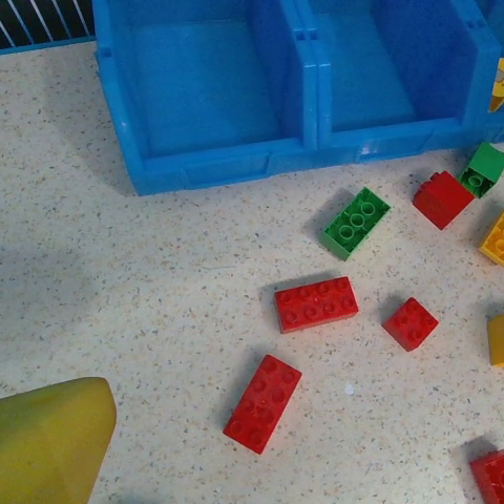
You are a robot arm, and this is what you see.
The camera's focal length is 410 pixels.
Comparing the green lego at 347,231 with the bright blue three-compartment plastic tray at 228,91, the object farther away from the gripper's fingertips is the bright blue three-compartment plastic tray.
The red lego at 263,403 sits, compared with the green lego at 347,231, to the left in the photo.
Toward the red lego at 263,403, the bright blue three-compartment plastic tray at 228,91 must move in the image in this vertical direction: down.
